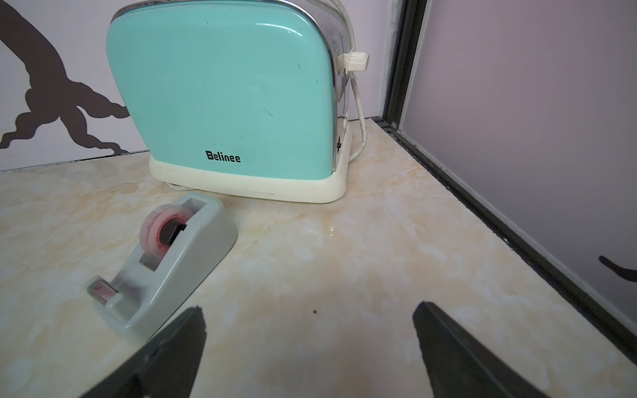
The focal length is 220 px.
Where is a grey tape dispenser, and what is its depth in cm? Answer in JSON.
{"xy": [166, 262], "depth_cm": 18.6}
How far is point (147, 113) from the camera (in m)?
0.257
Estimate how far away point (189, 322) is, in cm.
8.6
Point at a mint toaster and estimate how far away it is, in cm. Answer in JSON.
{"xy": [224, 97], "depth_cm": 22.5}
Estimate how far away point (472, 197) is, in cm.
29.9
